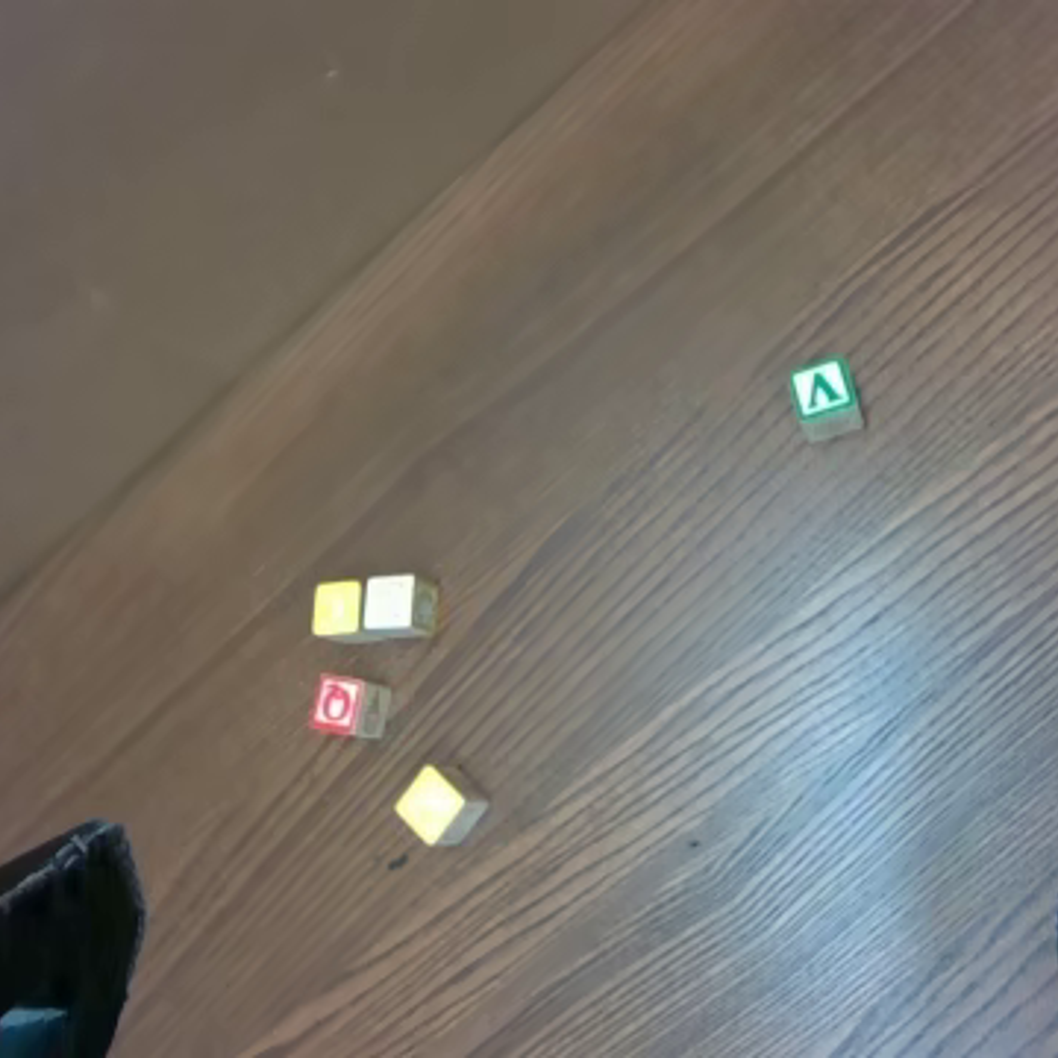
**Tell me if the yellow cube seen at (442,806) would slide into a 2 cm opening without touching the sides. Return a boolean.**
False

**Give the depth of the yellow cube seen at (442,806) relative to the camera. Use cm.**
The yellow cube seen at (442,806) is at a depth of 49.0 cm.

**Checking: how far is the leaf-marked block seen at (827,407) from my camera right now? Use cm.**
The leaf-marked block seen at (827,407) sits 46.9 cm from the camera.

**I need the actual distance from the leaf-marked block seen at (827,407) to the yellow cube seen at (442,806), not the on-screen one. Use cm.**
The distance separating the leaf-marked block seen at (827,407) and the yellow cube seen at (442,806) is roughly 28.0 cm.

